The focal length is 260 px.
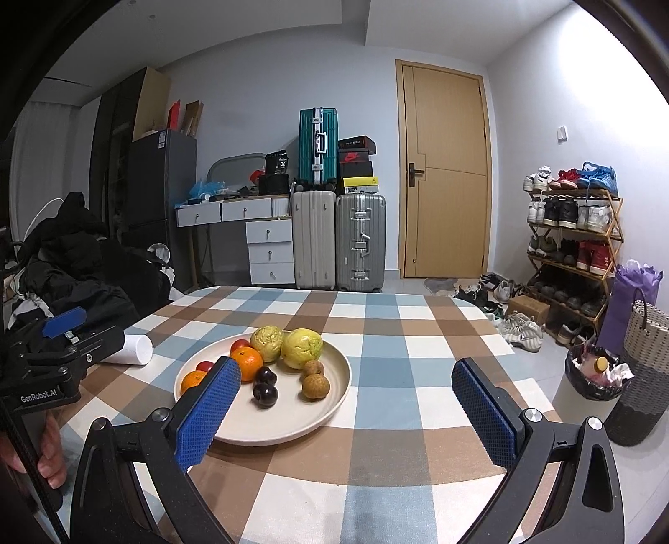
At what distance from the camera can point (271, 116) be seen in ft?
6.28

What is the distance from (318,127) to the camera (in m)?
1.57

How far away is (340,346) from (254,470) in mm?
225

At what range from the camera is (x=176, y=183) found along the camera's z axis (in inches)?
67.64

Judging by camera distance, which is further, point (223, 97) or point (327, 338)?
point (223, 97)

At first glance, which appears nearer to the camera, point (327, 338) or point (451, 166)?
point (327, 338)

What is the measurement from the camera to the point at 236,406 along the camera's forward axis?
0.763 feet

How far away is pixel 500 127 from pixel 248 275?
113.73 inches

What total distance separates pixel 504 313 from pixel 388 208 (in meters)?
1.35

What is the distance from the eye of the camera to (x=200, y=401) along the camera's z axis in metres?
0.07

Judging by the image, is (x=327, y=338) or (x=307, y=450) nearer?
(x=307, y=450)

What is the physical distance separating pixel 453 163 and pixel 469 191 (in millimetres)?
303

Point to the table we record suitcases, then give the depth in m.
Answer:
(338, 238), 1.799 m

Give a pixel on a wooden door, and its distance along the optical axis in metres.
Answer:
(447,175), 2.110 metres

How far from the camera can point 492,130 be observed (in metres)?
1.93

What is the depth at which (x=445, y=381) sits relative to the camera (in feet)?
0.93

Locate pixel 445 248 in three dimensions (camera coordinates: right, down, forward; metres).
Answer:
(0.943, -0.405, 2.341)

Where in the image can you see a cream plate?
(330, 401)

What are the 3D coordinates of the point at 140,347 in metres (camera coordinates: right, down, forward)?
(-0.293, 0.080, 0.271)

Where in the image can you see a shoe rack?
(573, 234)

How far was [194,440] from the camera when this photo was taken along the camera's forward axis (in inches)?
2.45
